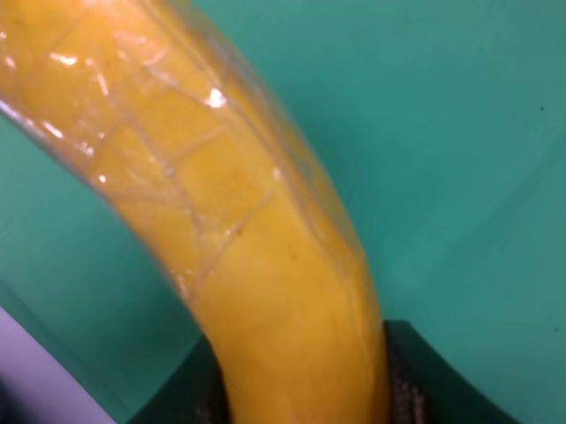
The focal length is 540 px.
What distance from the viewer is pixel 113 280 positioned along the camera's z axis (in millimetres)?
306

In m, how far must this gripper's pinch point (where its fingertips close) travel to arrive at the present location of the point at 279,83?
0.192

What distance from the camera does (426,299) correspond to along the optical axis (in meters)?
0.305

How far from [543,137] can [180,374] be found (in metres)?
0.255

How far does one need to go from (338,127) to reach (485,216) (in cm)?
9.5

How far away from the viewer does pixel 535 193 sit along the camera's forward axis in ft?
0.965

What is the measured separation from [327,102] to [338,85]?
0.033 feet

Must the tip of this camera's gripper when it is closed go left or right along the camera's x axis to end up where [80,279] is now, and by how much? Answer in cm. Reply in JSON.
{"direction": "left", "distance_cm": 11.8}

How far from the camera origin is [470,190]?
0.294 metres

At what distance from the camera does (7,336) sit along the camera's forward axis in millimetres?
313

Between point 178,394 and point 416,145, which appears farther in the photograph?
point 416,145

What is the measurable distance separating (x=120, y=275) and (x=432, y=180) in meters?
0.180

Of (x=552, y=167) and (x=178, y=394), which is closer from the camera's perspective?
(x=178, y=394)

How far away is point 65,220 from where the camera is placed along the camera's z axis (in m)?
0.300

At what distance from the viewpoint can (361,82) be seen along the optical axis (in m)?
0.285

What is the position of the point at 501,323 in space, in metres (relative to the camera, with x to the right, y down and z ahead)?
(0.122, 0.063, 0.307)

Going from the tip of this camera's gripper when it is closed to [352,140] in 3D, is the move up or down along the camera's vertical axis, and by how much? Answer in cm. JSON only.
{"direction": "up", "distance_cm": 6.9}

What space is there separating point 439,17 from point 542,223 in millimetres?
124

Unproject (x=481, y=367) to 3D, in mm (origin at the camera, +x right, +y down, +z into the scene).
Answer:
(113, 88, 311)

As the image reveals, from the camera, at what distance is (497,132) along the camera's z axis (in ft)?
0.946

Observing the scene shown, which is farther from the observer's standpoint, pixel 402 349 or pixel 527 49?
pixel 527 49

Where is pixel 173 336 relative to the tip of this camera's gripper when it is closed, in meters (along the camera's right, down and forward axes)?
(-0.066, 0.041, 0.190)

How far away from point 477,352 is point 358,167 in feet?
0.417

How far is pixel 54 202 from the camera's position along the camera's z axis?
29.9 cm

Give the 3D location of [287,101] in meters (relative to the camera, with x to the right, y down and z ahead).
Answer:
(0.002, -0.059, 0.286)
